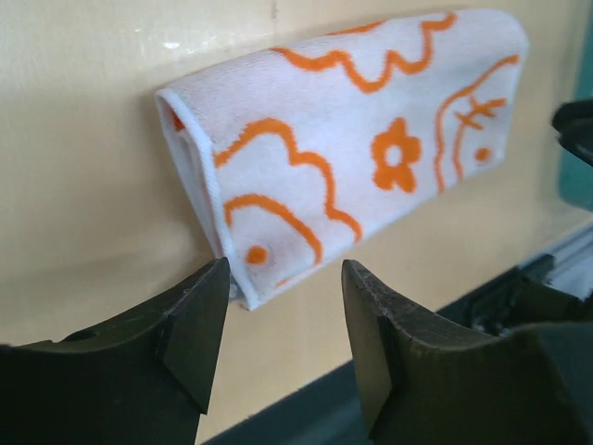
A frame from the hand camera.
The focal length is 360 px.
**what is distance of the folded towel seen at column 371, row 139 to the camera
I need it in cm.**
21.7

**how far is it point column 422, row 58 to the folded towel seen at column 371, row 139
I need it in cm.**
5.9

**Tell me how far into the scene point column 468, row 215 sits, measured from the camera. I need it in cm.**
34.3

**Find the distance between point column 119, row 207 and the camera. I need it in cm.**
16.5

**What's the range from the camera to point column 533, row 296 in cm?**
41.5

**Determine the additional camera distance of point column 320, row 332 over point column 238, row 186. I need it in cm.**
9.6

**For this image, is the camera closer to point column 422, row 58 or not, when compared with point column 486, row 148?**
yes

